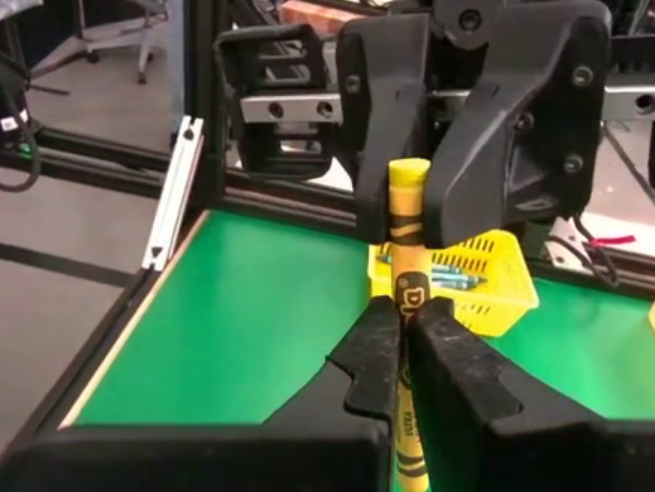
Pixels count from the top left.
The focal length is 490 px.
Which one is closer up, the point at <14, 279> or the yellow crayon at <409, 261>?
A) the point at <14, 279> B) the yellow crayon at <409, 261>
B
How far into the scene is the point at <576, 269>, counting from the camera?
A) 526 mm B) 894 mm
A
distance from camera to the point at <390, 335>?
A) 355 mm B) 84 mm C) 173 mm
B
